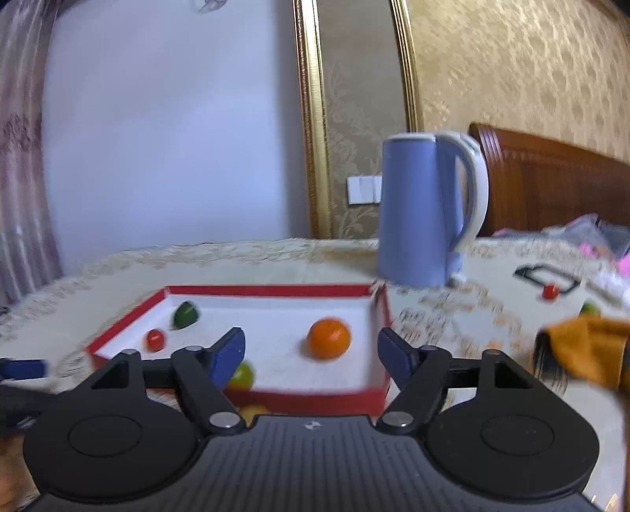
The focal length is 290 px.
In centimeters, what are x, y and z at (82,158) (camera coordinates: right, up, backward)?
(-100.7, 45.6, -93.5)

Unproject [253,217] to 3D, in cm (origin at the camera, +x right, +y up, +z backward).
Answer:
(-21.6, 16.8, -106.5)

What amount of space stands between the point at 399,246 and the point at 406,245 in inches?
0.56

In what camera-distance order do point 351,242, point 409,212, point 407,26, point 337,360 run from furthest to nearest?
point 407,26 → point 351,242 → point 409,212 → point 337,360

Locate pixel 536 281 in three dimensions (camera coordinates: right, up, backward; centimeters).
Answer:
(38.3, -3.2, -39.6)

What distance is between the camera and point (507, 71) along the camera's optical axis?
2.847ft

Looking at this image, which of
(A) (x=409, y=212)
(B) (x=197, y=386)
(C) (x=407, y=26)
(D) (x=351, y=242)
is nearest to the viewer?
(B) (x=197, y=386)

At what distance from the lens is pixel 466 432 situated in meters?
0.048

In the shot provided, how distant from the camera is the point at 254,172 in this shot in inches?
40.09

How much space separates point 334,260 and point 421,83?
81.5cm

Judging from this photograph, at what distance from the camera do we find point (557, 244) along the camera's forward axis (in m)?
0.576

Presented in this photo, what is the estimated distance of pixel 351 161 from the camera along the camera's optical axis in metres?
0.935

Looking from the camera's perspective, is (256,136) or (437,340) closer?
(437,340)

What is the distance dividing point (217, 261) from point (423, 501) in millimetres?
647

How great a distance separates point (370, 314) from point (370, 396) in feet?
0.571

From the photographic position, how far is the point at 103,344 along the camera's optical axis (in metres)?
0.281

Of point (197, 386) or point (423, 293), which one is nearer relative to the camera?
point (197, 386)

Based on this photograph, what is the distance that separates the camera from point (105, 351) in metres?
0.282

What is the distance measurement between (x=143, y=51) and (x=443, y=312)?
1361 millimetres

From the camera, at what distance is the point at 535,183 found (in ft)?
3.023

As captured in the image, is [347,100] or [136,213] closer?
[347,100]

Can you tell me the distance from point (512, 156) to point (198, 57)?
1274 millimetres

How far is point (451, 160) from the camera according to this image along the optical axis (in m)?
0.380
